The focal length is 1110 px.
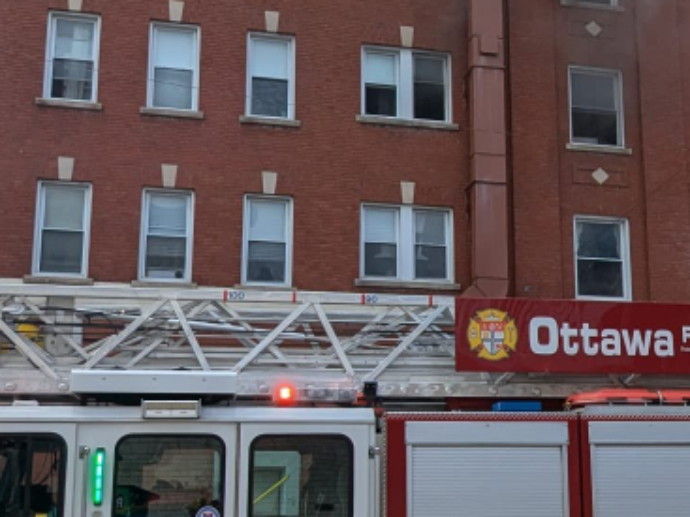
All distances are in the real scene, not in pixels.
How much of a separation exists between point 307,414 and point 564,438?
1.76m

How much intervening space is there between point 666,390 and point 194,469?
163 inches

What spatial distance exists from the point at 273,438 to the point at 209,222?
982 centimetres

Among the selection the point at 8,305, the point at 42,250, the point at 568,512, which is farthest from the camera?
the point at 42,250

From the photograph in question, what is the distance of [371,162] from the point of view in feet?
57.6

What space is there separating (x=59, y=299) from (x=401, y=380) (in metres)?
2.79

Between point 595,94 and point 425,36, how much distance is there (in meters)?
3.15

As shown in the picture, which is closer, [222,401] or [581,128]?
[222,401]

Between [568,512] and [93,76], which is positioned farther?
[93,76]

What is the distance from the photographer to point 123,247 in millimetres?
16540

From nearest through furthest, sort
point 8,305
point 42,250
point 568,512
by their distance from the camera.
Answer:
point 568,512 → point 8,305 → point 42,250

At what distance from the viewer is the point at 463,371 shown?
8657mm

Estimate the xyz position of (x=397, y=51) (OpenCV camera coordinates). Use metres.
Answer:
(0.88, -3.40, 18.09)

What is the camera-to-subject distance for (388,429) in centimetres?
735

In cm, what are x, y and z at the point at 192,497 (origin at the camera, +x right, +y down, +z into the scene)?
(-95, 151, 719)

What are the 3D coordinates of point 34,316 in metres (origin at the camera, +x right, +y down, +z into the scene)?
(-2.40, 0.45, 8.87)

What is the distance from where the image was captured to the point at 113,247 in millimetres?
16535

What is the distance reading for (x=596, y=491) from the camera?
24.6 feet

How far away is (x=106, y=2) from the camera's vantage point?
56.6ft

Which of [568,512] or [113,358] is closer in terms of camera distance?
[568,512]

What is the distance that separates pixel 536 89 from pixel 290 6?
4.26m

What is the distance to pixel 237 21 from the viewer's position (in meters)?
17.5

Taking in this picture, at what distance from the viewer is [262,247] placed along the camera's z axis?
17.1 metres
